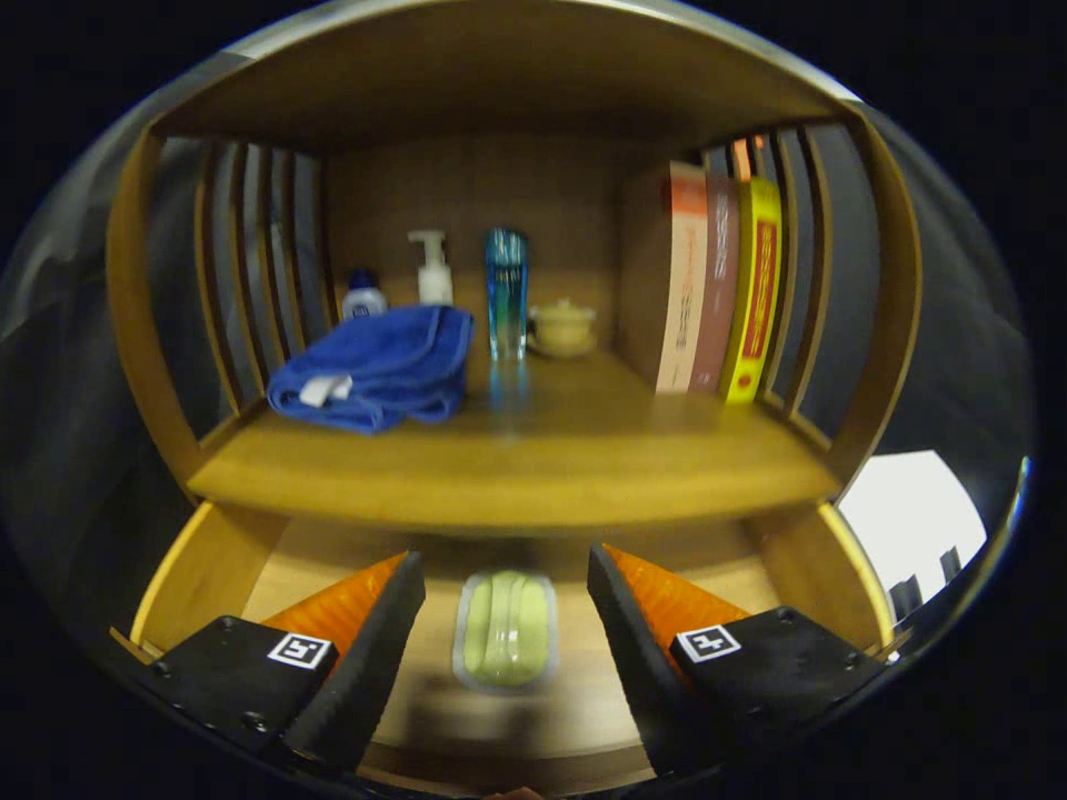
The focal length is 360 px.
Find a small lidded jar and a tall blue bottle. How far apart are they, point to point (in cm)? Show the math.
Small lidded jar: pixel (562, 327), depth ~ 42.7 cm
Tall blue bottle: pixel (506, 291), depth ~ 43.4 cm
Offset in the image plane ~ 8.8 cm
Depth offset = 43.4 - 42.7 = 0.7 cm
Distance = sqrt(offset in the image plane**2 + depth offset**2) = sqrt(8.8**2 + 0.7**2) = 8.8 cm
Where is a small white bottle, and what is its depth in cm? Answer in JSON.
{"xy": [364, 298], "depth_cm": 44.8}
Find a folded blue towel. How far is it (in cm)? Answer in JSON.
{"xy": [376, 378], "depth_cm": 30.0}
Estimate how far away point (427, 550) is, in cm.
30.3
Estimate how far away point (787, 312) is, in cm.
27.5
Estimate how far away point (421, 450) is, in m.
0.279
